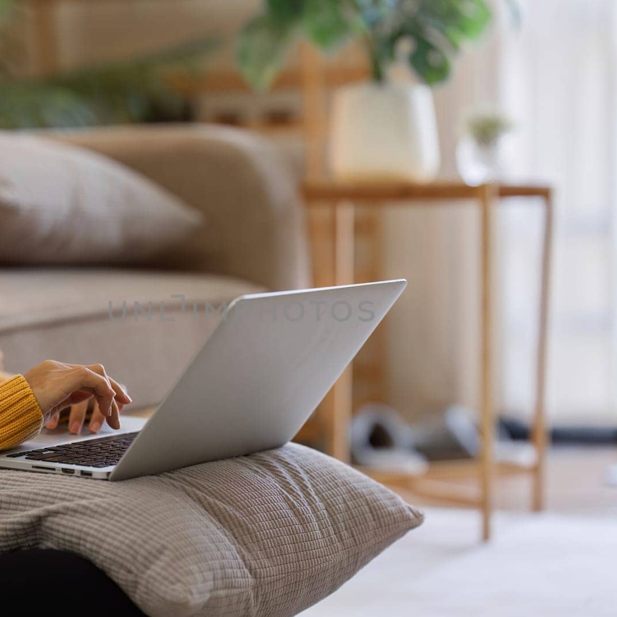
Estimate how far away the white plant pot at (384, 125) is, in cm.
354.7
